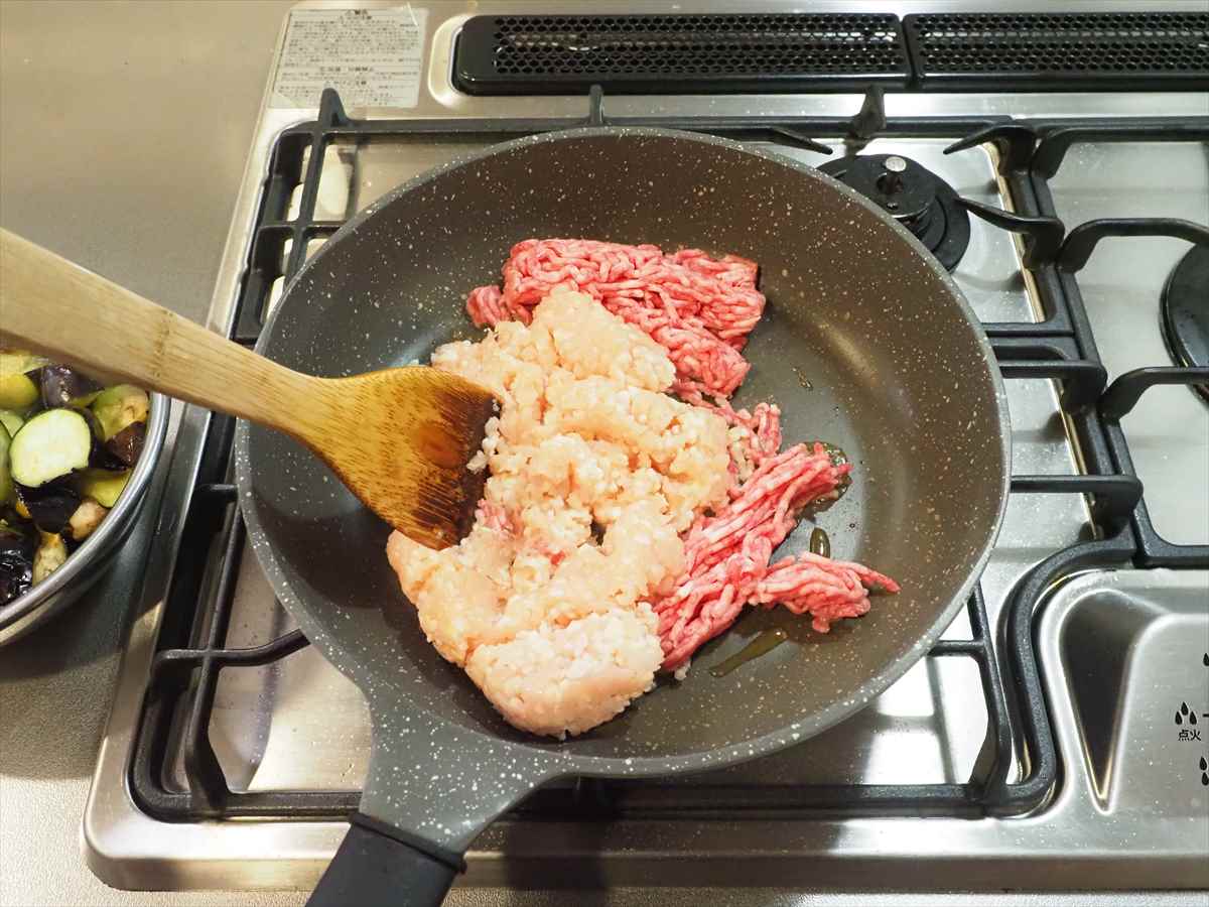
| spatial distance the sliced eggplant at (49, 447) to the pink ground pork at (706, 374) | 25 cm |
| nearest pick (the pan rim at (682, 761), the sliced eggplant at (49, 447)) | the pan rim |
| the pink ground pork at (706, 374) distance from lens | 46 cm |
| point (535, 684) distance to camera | 37 cm |
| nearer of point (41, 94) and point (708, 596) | point (708, 596) |
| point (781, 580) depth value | 40 cm |
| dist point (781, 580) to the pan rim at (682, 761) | 9 cm |
